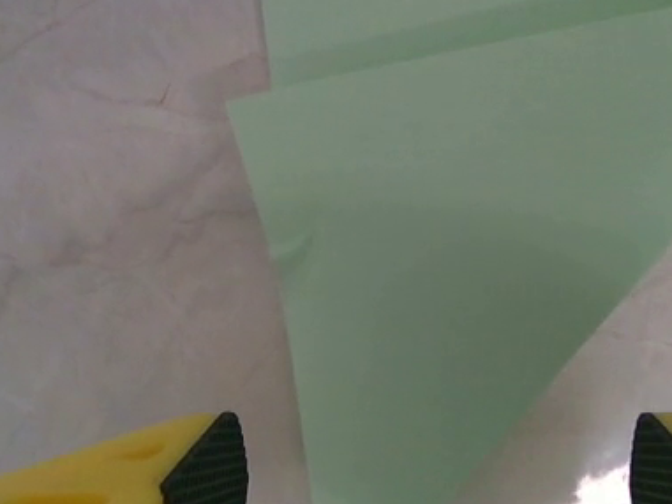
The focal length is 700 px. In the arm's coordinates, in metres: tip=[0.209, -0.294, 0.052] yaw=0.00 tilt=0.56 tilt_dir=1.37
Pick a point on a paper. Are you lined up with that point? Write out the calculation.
Paper: pixel (547, 207)
Where the gripper would land: (410, 395)
Error right in the picture ≈ 0.026 m
Error up in the picture ≈ 0.035 m
Picture right, in the arm's axes = (cos(yaw), sin(yaw)) = (cos(0.00), sin(0.00)) = (1.000, 0.000)
Picture up, in the arm's axes = (-sin(yaw), cos(yaw)) = (0.000, 1.000)
Move = error right × picture right + error up × picture up = 0.026 × (1.000, 0.000) + 0.035 × (0.000, 1.000) = (0.026, 0.035) m
Target = tip + move = (0.209, -0.294) + (0.026, 0.035) = (0.235, -0.259) m
Length of the move = √(0.026² + 0.035²) = 0.044 m
Lined up (within 0.02 m)? 0.044 ≥ 0.02, so no
